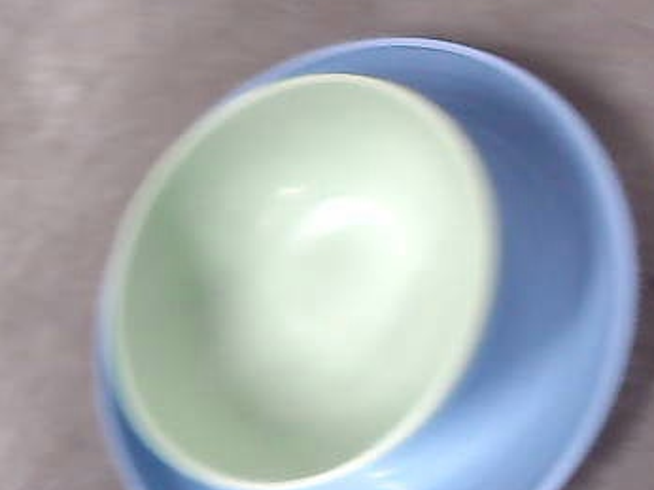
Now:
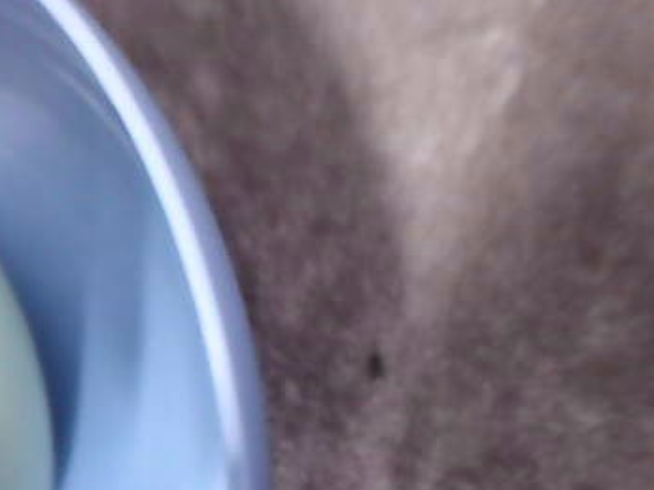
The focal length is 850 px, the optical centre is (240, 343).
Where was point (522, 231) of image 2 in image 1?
out of view
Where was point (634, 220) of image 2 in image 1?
out of view
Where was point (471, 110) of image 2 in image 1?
out of view
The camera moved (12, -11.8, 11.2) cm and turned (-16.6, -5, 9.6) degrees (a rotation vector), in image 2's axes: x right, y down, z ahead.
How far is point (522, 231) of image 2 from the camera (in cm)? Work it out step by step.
In image 1: out of view, so can't triangulate
Estimated depth ≈ 11.4 cm
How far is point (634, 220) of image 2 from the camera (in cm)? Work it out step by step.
In image 1: out of view, so can't triangulate
Estimated depth ≈ 10.6 cm
